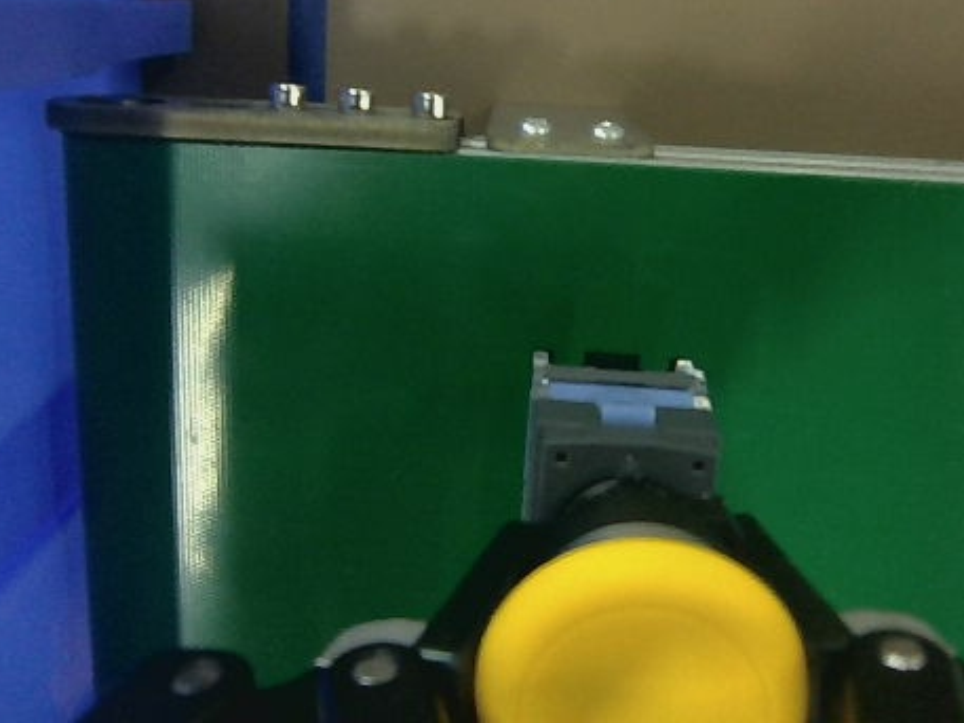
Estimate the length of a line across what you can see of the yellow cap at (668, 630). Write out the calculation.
Real size ≈ 3.8 cm
Edges: (486, 630), (796, 630)
Size in pixels = 796 - 486 = 310 px
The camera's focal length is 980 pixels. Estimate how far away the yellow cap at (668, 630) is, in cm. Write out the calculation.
Distance from the camera = focal length · real size / size in pixels = 980 · 3.8 / 310 = 12.0 cm
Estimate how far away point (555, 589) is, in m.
0.12
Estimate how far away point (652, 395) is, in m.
0.17
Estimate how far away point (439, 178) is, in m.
0.19
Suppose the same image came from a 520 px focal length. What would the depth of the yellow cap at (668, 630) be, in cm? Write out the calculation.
Distance from the camera = focal length · real size / size in pixels = 520 · 3.8 / 310 = 6.4 cm
